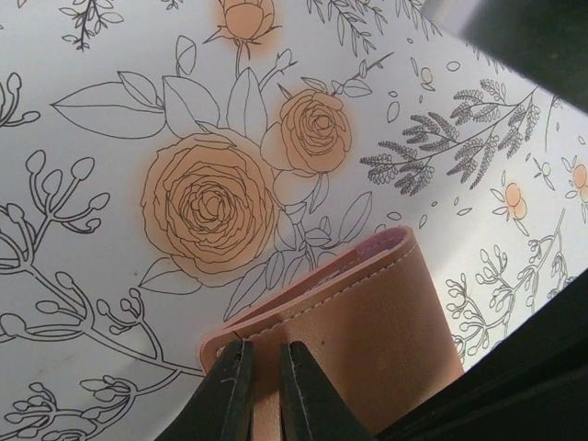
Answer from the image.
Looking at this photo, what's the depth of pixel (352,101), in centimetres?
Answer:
From the viewpoint of this photo, pixel (352,101) is 13.2cm away.
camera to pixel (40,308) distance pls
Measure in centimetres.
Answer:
From where the picture was taken, pixel (40,308) is about 8.4cm away.
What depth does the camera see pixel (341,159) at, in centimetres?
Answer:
In camera coordinates, pixel (341,159) has a depth of 12.9cm.
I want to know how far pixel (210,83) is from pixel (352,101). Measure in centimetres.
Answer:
The actual distance between pixel (210,83) and pixel (352,101) is close to 4.9cm.
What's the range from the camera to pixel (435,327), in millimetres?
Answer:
From the viewpoint of this photo, pixel (435,327) is 121mm away.
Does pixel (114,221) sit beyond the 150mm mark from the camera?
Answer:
No
